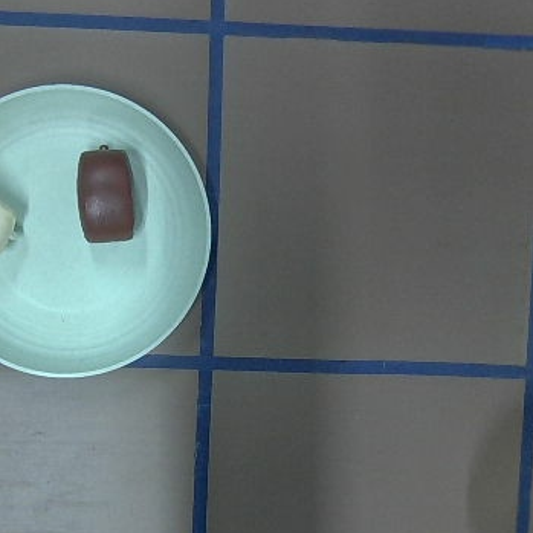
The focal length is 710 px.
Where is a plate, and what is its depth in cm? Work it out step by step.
Location: (58, 306)
Endpoints: (39, 373), (90, 87)
Apparent size = sqrt((90 - 39)^2 + (373 - 87)^2) = 291 px
Actual size ≈ 20.0 cm
Distance from the camera = focal length * actual size / apparent size = 710 * 20.0 / 291 = 48.8 cm
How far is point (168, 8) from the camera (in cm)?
50.7
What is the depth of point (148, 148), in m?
0.50
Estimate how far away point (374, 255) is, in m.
0.52
